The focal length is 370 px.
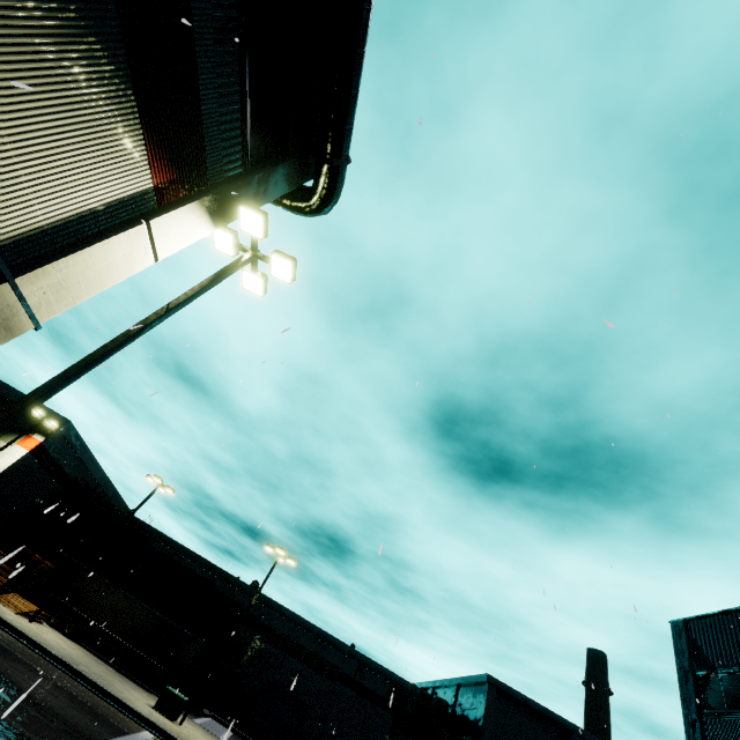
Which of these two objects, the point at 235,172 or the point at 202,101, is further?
the point at 235,172

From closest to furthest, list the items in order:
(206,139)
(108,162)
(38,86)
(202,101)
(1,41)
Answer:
(1,41)
(38,86)
(108,162)
(202,101)
(206,139)

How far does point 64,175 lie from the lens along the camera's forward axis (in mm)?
5691

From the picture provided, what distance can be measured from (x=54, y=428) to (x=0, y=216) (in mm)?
33968

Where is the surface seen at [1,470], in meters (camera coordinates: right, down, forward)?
(-27.85, 7.56, 27.98)

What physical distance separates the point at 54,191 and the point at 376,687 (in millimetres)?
52968

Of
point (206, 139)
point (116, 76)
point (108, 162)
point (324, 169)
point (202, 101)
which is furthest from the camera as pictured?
point (324, 169)

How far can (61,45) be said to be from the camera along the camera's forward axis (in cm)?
497

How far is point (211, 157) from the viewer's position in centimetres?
817

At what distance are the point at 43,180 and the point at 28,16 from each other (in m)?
1.91

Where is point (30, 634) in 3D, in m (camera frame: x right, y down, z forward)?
(-17.25, 13.43, 18.81)

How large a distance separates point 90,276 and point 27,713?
499 inches

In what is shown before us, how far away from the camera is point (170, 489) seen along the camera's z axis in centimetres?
2781

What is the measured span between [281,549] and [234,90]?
26090 mm

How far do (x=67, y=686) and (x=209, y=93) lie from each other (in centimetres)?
2246

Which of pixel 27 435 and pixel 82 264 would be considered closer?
pixel 82 264

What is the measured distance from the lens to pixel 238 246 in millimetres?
9750

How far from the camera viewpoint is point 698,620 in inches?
788

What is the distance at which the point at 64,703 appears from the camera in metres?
13.1

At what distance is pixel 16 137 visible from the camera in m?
4.97

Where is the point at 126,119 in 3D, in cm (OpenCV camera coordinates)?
(-406, -417, 617)

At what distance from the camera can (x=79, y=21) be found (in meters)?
5.03

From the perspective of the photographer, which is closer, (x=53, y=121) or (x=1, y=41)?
(x=1, y=41)
